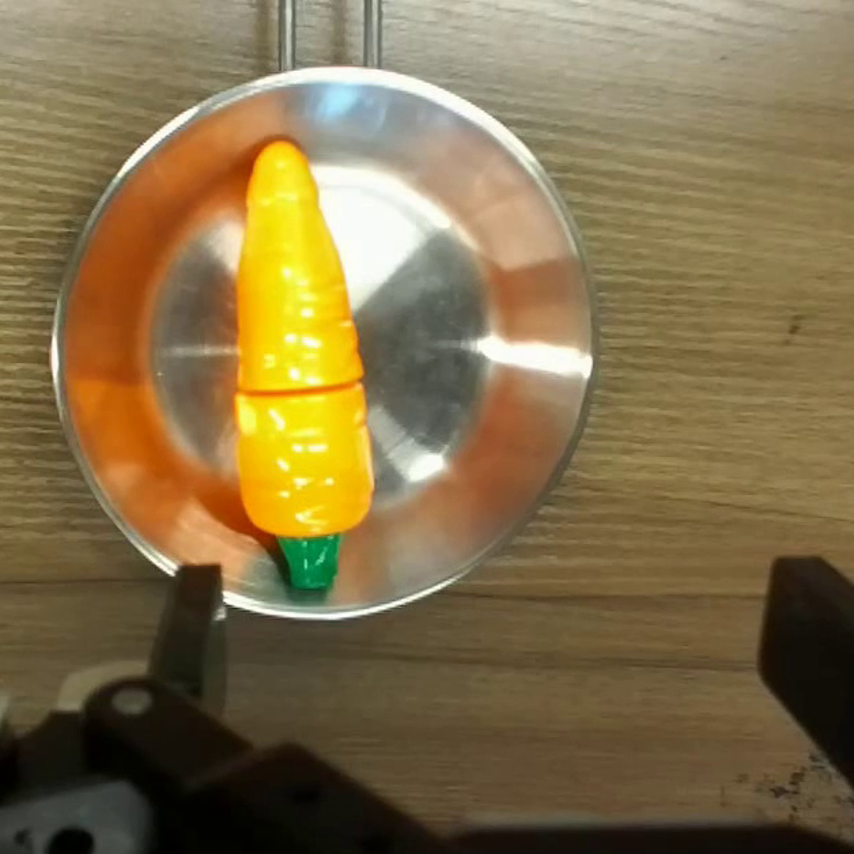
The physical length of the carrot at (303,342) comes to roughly 5 inches.
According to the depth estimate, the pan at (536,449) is 11 inches from the camera.
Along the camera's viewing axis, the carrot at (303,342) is 10 inches out.
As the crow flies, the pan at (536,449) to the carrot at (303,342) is 3 inches.
